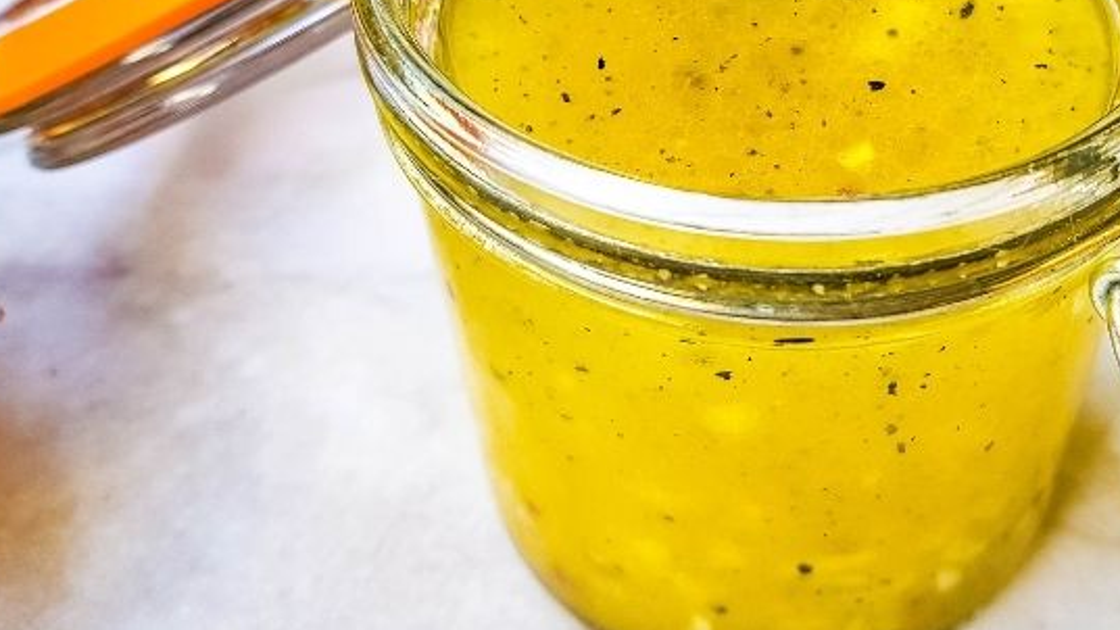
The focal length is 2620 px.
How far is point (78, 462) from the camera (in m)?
0.34
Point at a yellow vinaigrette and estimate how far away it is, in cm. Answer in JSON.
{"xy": [781, 26], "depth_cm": 30.3}
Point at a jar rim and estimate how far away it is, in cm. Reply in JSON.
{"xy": [743, 213], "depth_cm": 26.5}
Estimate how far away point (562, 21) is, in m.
0.30
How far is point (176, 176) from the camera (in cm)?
38.2
